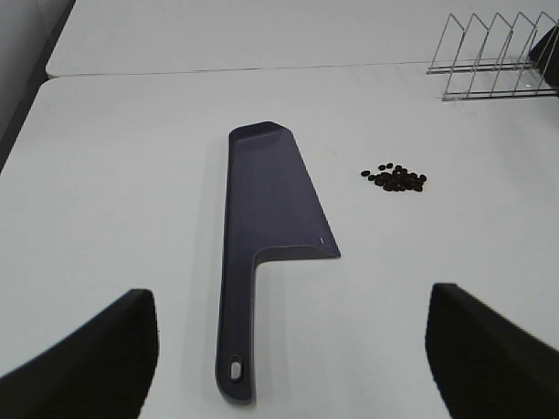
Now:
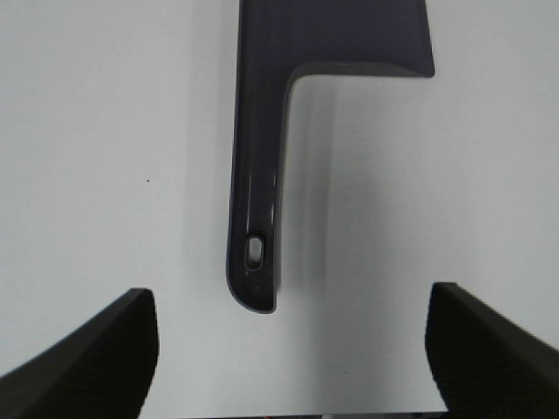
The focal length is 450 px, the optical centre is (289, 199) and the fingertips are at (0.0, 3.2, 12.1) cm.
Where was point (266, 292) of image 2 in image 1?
[246, 391]
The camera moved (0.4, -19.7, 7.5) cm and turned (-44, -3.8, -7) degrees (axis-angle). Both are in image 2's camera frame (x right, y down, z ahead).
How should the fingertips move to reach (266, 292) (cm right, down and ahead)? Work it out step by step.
Same point in image 1: (246, 391)
Lens distortion: small
With the camera's turn undone = (246, 391) rotated by (44, 3.8, 7) degrees = (277, 23)
Parallax in y = 23 - 292 = -269 px
Pixels from centre = 23 - 199 = -176 px
Depth = (focal length × move down - pixels from centre × move ahead) / parallax = (450 × (-19.7) - (-176) × 7.5) / (-269) = (-8865 - (-1320)) / (-269) = -7545 / (-269) = 28.0 cm
Right of the camera = (x - centre x) × depth / focal length = (266 - 289) × 28.0 / 450 = -1.4 cm
Down from the camera = (y - centre y) × depth / focal length = (292 - 199) × 28.0 / 450 = 5.8 cm
Offset = (right, down, depth) - fingertips = (-1.4, 5.8, 28.0) - (0.0, 3.2, 12.1) = (-1.4, 2.6, 15.9) cm
Between the fingers? no
